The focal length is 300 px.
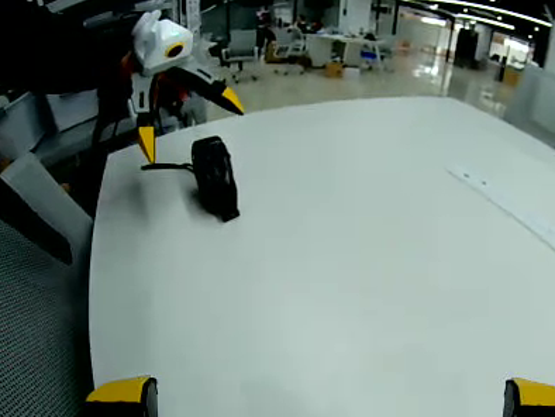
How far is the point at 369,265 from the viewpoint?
302 millimetres

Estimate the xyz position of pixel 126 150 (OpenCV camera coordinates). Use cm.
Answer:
(-35.1, -13.7, 61.7)

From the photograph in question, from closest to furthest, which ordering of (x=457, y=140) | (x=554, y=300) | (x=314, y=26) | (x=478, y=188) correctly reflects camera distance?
1. (x=554, y=300)
2. (x=478, y=188)
3. (x=457, y=140)
4. (x=314, y=26)

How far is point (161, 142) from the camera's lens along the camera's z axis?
24.08 inches

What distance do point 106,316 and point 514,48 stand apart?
6.378 m

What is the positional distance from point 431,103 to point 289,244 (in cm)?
80.5

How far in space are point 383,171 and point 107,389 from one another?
464 millimetres

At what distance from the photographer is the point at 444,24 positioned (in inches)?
178.99

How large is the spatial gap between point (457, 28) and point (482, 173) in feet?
20.078

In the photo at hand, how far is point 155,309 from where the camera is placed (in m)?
0.272

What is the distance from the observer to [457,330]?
22.6 centimetres

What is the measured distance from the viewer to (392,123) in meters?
0.655

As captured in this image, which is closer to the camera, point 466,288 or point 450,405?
point 450,405

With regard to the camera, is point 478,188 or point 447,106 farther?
point 447,106

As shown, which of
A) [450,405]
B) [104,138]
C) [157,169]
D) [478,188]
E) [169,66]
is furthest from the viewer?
[104,138]

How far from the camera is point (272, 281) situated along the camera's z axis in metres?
0.294

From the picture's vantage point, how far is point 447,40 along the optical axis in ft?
15.020

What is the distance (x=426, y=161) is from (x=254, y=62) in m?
4.932

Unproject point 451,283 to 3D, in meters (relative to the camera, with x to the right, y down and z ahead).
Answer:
(0.183, 0.079, 0.271)

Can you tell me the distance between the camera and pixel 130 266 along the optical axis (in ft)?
1.054

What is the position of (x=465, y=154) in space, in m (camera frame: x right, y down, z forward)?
(0.386, -0.123, 0.528)

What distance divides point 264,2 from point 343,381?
20.328 ft

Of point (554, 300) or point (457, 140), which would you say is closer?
point (554, 300)
